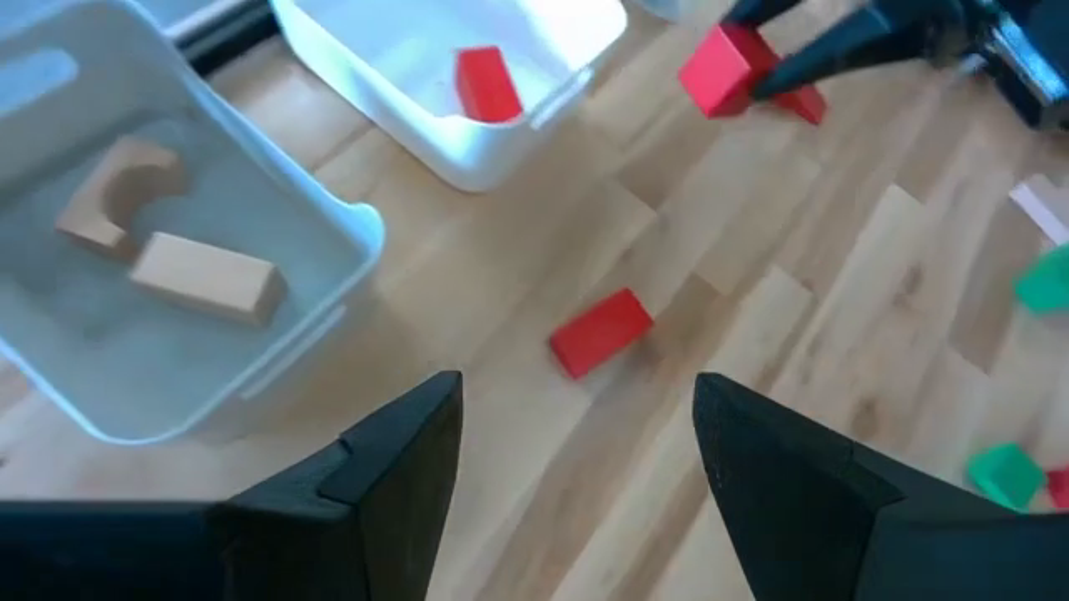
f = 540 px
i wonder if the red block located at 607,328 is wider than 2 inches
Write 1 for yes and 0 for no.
0
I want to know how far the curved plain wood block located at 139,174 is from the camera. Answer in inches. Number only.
11.4
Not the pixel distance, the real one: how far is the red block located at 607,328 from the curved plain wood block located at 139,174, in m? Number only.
0.274
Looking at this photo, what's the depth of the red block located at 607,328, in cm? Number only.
32.9
